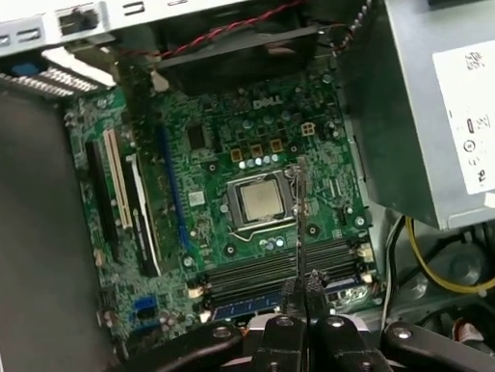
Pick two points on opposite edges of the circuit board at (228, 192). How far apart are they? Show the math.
Physical span: about 24.3 cm
Edges: (86, 215), (354, 173)
Span in the image = sqrt((354 - 86)^2 + (215 - 173)^2) = 271 px
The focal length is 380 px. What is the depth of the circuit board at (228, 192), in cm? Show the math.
Depth = focal length * physical span / span in the image = 380 * 24.3 / 271 = 34.1 cm
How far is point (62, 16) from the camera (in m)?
0.188
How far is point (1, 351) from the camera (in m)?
0.210
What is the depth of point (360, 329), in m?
0.110
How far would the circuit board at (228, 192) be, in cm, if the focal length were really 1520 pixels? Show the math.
Depth = focal length * physical span / span in the image = 1520 * 24.3 / 271 = 136.3 cm
